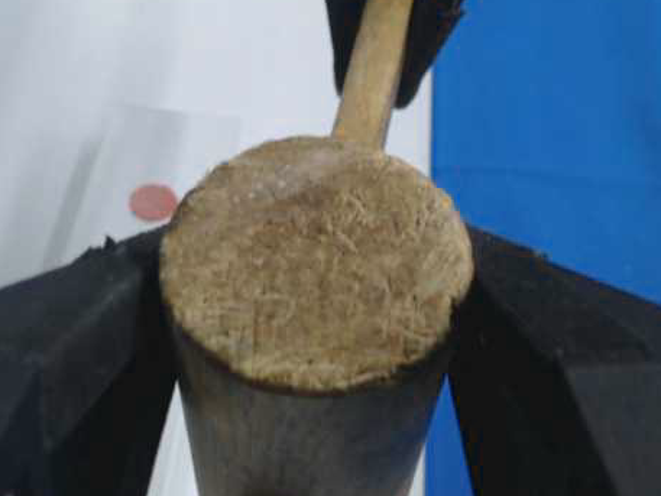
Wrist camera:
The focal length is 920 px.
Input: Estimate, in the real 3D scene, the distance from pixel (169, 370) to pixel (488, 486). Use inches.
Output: I'd say 2.0 in.
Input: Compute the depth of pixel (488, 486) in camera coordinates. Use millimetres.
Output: Maybe 127 mm.
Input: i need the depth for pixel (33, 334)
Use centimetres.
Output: The depth is 10.1 cm.
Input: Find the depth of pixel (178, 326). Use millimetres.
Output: Approximately 111 mm.
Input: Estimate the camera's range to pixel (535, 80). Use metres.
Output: About 0.446 m.
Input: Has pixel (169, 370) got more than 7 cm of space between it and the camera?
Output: yes
